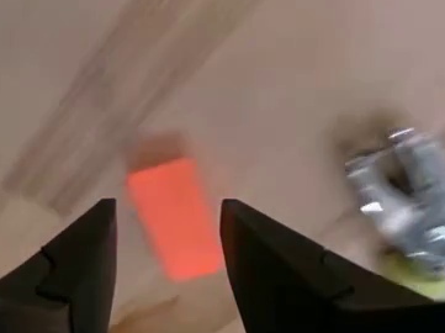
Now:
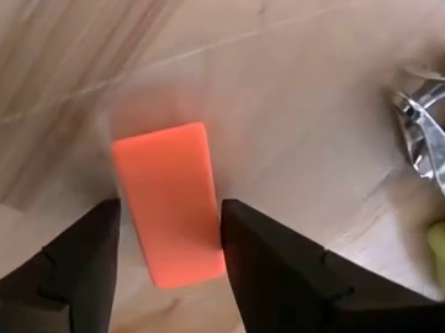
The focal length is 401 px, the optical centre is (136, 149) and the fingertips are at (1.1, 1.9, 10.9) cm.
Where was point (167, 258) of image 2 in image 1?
[175, 255]
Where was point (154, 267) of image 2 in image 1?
[163, 263]
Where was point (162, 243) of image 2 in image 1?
[168, 246]
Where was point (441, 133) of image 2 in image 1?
[379, 185]
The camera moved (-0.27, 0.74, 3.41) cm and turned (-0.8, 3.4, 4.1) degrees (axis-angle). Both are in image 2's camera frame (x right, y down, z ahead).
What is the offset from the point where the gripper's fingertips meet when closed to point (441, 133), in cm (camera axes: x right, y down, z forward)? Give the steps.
Match in image 1: (379, 185)
Lens distortion: small
Corrected for the turn = (379, 185) rotated by (0.8, -3.4, -4.1) degrees = (349, 162)
Disparity in x = 349 - 441 = -92 px
Pixels from centre = 349 - 136 = 213 px
Depth = (focal length × move right - pixels from centre × move ahead) / disparity = (401 × (-0.27) - 213 × 3.41) / (-92) = (-108.27 - 726.33) / (-92) = -834.6 / (-92) = 9.1 cm
Right of the camera = (x - centre x) × depth / focal length = (441 - 136) × 9.1 / 401 = 6.9 cm
Down from the camera = (y - centre y) × depth / focal length = (133 - 149) × 9.1 / 401 = -0.4 cm
From the fingertips = (right, down, depth) - fingertips = (6.9, -0.4, 9.1) - (1.1, 1.9, 10.9) = (5.8, -2.3, -1.8) cm
Would closing now pinch that exact spot? no
